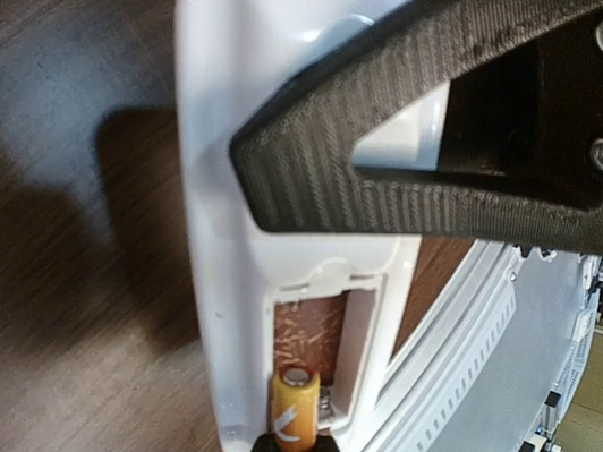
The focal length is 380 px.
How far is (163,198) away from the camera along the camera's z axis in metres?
0.130

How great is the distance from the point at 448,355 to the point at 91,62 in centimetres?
29.1

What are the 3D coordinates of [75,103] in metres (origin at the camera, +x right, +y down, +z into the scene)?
(-0.074, -0.041, 0.106)

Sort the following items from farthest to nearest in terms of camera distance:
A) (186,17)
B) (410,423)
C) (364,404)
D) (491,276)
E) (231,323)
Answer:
1. (491,276)
2. (410,423)
3. (364,404)
4. (231,323)
5. (186,17)

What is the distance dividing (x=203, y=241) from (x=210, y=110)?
0.073 feet

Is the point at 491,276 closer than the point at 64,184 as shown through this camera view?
No

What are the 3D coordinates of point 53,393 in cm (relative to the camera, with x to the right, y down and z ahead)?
(-9.0, 5.9, 10.9)

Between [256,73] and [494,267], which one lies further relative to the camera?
[494,267]

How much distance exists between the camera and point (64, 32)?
0.326ft

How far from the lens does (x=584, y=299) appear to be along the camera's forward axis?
0.626 m

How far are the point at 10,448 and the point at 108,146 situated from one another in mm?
119

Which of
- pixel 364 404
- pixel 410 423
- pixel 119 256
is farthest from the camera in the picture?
pixel 410 423

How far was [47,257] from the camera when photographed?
4.18 inches

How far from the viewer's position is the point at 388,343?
0.085 m

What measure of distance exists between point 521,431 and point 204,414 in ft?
1.912

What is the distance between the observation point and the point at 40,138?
10.1 cm

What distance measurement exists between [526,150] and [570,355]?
815 mm

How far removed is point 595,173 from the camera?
2.16 inches

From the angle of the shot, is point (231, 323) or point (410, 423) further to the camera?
point (410, 423)

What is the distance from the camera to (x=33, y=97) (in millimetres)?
97

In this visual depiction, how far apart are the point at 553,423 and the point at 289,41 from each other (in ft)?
2.765

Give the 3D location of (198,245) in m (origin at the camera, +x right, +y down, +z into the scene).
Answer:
(-0.017, 0.003, 0.063)

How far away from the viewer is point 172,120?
12.8 centimetres
